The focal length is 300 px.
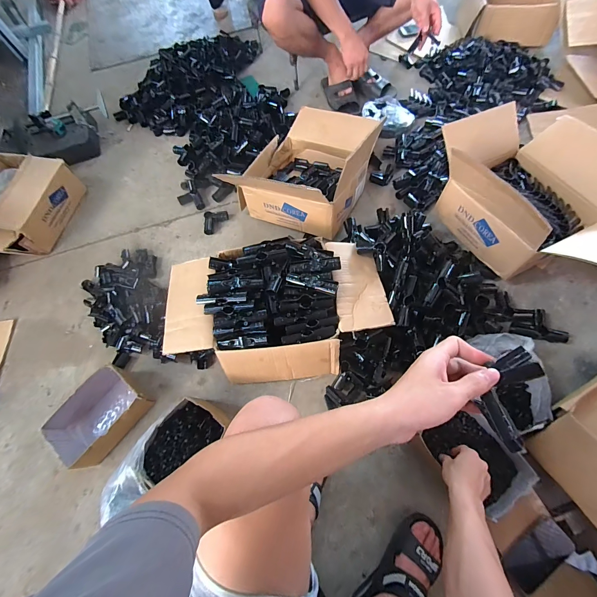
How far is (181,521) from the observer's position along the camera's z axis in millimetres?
272

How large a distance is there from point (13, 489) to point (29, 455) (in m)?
0.079

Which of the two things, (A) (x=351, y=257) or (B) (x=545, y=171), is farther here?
(B) (x=545, y=171)

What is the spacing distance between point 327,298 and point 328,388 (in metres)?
0.246

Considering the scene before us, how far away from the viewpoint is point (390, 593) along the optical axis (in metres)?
0.566

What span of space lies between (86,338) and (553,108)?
192.1 centimetres

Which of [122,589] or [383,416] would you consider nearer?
[122,589]

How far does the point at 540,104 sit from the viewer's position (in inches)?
47.49

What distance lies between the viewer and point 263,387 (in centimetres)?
81.7

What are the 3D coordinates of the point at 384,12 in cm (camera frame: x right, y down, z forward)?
(34.5, -114.1, 119.7)

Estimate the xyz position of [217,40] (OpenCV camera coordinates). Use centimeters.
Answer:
(-38.9, -124.6, 145.1)

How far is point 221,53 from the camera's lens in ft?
4.610

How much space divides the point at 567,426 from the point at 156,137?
1.642 metres

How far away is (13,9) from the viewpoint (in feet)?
4.959

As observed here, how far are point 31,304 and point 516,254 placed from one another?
58.19 inches

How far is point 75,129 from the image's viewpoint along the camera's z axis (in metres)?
1.219

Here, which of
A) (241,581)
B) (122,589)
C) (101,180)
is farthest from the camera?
(101,180)

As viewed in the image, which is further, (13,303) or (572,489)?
(13,303)

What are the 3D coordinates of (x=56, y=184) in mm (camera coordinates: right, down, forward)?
(-840, -397, 1043)

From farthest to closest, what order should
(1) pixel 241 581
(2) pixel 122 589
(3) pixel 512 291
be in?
(3) pixel 512 291, (1) pixel 241 581, (2) pixel 122 589

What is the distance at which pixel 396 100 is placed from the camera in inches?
49.51

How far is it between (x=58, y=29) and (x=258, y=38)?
3.702ft

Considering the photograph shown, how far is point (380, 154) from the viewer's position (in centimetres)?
115.4
